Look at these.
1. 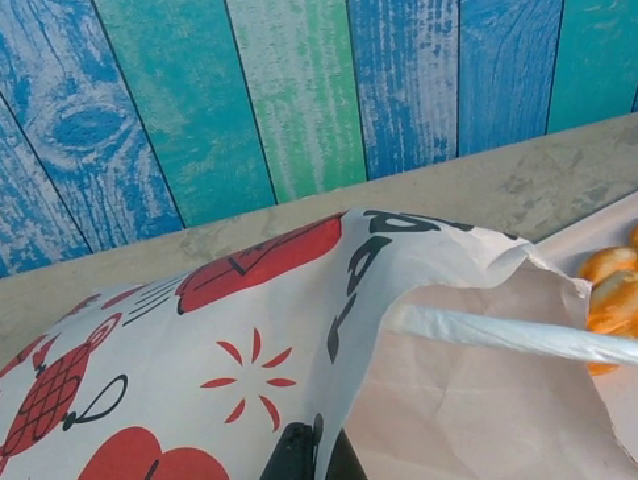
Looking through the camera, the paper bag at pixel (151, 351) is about 140 mm away.
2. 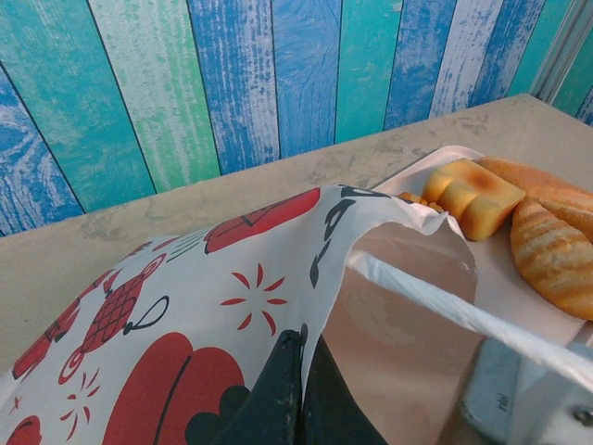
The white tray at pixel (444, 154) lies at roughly 532 mm from the camera.
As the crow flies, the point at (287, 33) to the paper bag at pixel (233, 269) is 403 mm.
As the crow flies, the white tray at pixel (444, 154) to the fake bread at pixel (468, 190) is 141 mm.
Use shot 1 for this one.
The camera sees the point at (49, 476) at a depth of 131 mm.
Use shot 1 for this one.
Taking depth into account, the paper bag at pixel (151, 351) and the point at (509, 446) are 108 mm apart.
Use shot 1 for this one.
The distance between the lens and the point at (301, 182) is 511 mm.
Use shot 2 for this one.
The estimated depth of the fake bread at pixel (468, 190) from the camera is 409 mm.
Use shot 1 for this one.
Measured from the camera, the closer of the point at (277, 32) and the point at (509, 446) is the point at (509, 446).
